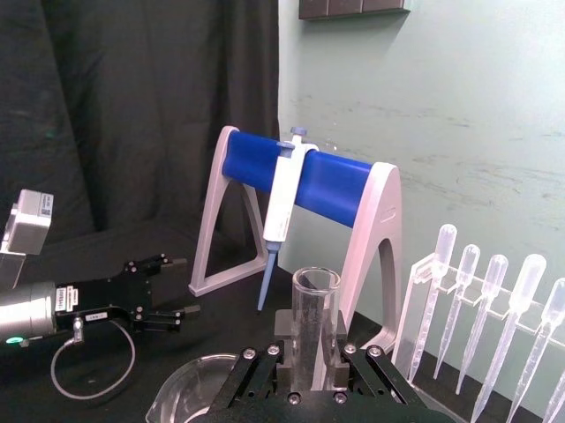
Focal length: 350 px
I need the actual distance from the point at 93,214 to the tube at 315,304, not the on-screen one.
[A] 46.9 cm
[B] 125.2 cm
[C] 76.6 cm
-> [C] 76.6 cm
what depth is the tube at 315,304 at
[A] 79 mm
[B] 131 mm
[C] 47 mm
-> [B] 131 mm
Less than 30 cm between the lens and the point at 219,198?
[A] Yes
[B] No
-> [B] No
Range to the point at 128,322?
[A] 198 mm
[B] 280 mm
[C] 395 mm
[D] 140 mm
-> [C] 395 mm
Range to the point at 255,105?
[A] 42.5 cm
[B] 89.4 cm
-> [B] 89.4 cm
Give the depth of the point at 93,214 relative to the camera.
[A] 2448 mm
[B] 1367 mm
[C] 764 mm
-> [C] 764 mm
